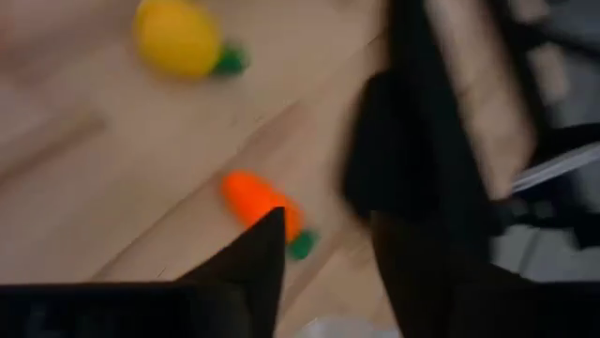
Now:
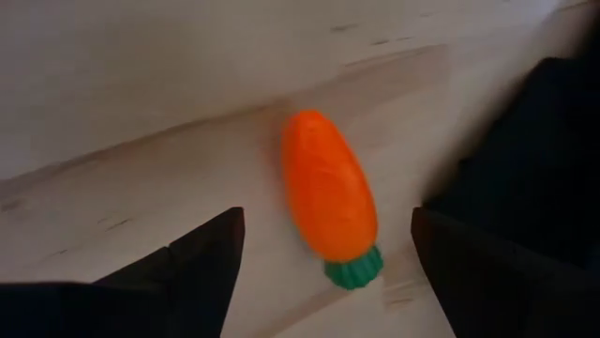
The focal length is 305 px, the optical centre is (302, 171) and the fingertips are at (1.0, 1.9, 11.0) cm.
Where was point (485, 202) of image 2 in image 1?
[372, 176]
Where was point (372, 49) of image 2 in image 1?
[256, 124]
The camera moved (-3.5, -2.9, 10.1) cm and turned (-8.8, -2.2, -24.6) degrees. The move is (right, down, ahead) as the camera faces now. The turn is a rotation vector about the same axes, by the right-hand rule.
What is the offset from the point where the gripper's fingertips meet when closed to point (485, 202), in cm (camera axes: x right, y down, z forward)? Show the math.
In image 1: (372, 176)
Lens distortion: small
Without the rotation = (372, 176) rotated by (8.8, 2.2, 24.6) degrees = (386, 162)
Disparity in x = 386 - 485 = -99 px
Pixels from centre = 386 - 302 = 84 px
Depth = (focal length * move right - pixels from centre * move ahead) / disparity = (305 * (-3.5) - 84 * 10.1) / (-99) = (-1067.5 - 848.4) / (-99) = -1915.9 / (-99) = 19.4 cm
Right of the camera ~ 11.8 cm
Down from the camera ~ 2.0 cm
From the fingertips = (right, down, depth) - fingertips = (11.8, 2.0, 19.4) - (1.0, 1.9, 11.0) = (10.8, 0.1, 8.4) cm
Is that point where the fingertips would close? no
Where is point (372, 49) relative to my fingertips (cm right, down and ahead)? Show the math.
In image 1: (256, 124)
Lens distortion: small
Without the rotation = (256, 124) rotated by (8.8, 2.2, 24.6) degrees = (301, 63)
Disparity in x = 301 - 372 = -71 px
Pixels from centre = 301 - 302 = -1 px
Depth = (focal length * move right - pixels from centre * move ahead) / disparity = (305 * (-3.5) - (-1) * 10.1) / (-71) = (-1067.5 - (-10.1)) / (-71) = -1057.4 / (-71) = 14.9 cm
Right of the camera = (x - centre x) * depth / focal length = (372 - 302) * 14.9 / 305 = 3.4 cm
Down from the camera = (y - centre y) * depth / focal length = (49 - 171) * 14.9 / 305 = -6.0 cm
From the fingertips = (right, down, depth) - fingertips = (3.4, -6.0, 14.9) - (1.0, 1.9, 11.0) = (2.4, -7.9, 3.9) cm
Is that point where the fingertips would close? no
